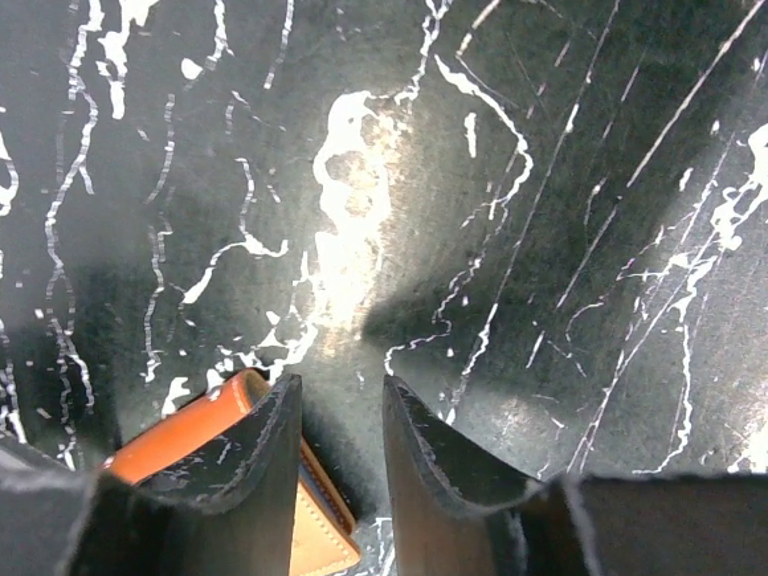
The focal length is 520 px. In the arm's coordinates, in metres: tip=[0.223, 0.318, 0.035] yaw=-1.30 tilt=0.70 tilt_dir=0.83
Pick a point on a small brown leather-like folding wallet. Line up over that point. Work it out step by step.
Small brown leather-like folding wallet: at (325, 550)
Where the gripper would land: (374, 363)
Offset right in the picture ≈ -0.014 m
Offset up in the picture ≈ -0.070 m
Picture right, in the arm's axes = (cos(yaw), sin(yaw)) = (cos(-1.30), sin(-1.30)) = (0.267, -0.964)
Picture up, in the arm's axes = (-sin(yaw), cos(yaw)) = (0.964, 0.267)
Move = offset right · picture right + offset up · picture up = -0.014 · (0.267, -0.964) + (-0.070) · (0.964, 0.267) = (-0.071, -0.005) m
New position = tip + move = (0.223, 0.318) + (-0.071, -0.005) = (0.152, 0.313) m
Length of the move = √((-0.071)² + (-0.005)²) = 0.071 m
Lined up already (within 0.02 m)? 0.071 ≥ 0.02, so no
